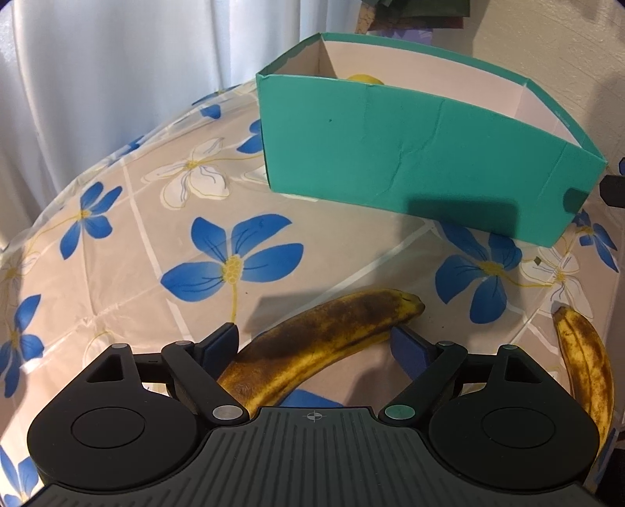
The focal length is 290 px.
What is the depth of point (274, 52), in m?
0.461
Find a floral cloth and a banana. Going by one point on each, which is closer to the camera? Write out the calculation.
Floral cloth: at (172, 240), depth ≈ 22.9 cm
Banana: at (331, 331), depth ≈ 15.2 cm
Comparison: 15.2 < 22.9
Closer to the camera: banana
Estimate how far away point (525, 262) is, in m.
0.212
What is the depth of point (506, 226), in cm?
21.9
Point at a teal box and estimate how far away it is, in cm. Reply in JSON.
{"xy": [461, 139], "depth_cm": 17.3}
